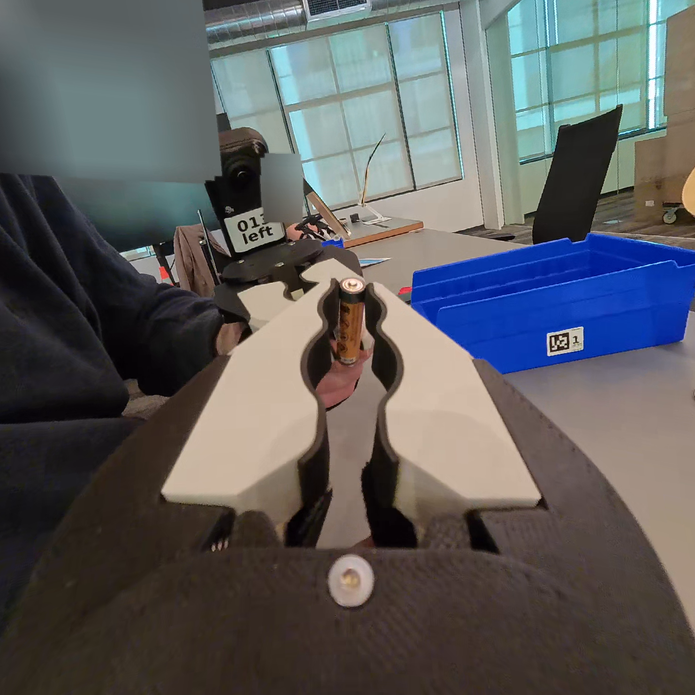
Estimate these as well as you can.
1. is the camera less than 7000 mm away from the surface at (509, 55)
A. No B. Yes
B.
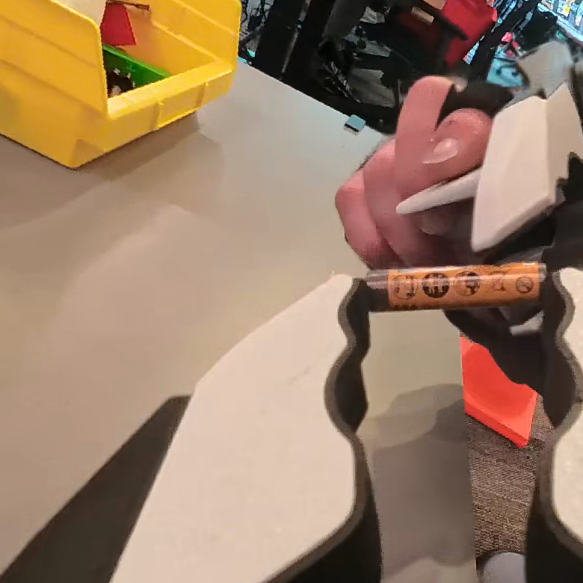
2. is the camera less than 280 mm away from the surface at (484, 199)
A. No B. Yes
B.
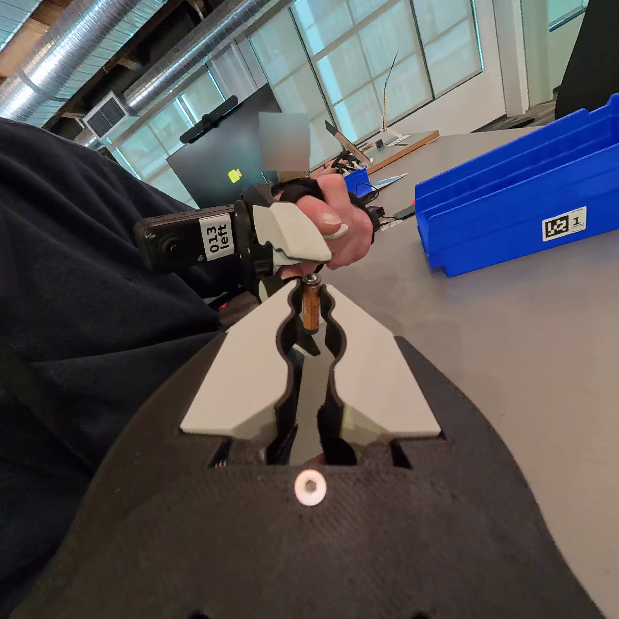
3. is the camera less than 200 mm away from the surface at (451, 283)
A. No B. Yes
A.
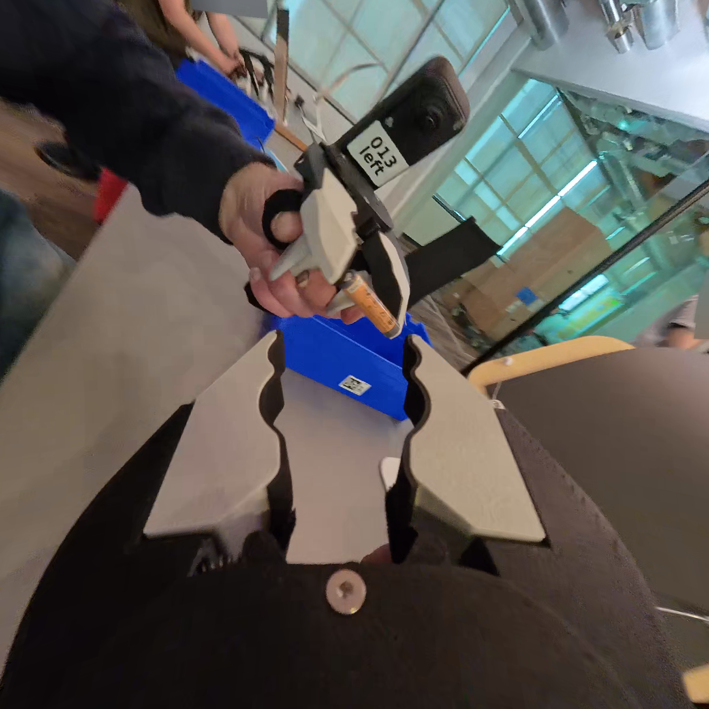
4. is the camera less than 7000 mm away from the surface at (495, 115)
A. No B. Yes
B.
